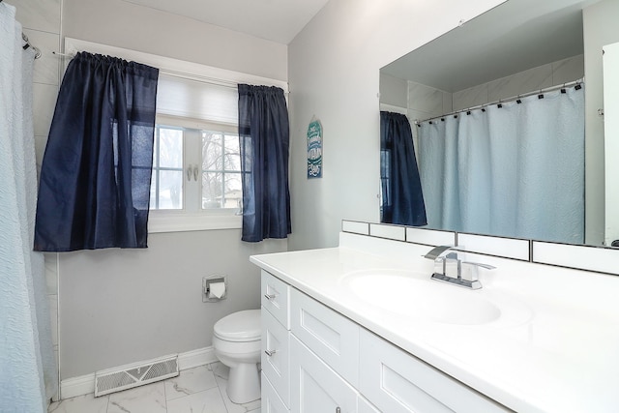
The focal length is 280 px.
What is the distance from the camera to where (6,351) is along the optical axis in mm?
1132

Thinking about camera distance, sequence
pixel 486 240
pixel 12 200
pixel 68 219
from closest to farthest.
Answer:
pixel 486 240, pixel 12 200, pixel 68 219

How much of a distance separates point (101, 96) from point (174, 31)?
0.68 meters

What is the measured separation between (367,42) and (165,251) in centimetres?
176

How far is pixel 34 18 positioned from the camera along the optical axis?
5.08 feet

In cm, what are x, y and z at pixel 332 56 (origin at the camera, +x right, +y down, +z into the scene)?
(14, -92, 170)

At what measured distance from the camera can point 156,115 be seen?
181 cm

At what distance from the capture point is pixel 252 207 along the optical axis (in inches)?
77.1

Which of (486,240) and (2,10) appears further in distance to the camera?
(2,10)

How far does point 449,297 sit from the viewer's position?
2.78 ft

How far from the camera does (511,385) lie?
384 mm

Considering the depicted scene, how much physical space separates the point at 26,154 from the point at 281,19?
1.68 metres

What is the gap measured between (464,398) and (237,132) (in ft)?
6.51

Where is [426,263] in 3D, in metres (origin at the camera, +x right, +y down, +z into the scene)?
(0.44, 0.22, 1.06)

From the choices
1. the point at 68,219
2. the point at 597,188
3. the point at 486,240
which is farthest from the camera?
the point at 68,219

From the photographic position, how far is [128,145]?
5.38 ft

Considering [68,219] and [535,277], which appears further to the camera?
[68,219]

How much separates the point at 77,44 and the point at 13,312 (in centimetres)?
145

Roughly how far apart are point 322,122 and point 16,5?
5.90ft

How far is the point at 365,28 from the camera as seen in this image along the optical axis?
4.71 feet

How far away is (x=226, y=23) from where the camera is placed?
1968 mm

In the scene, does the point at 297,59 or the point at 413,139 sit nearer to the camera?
the point at 413,139

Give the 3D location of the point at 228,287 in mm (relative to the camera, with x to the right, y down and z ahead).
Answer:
(-593, 596, 2041)
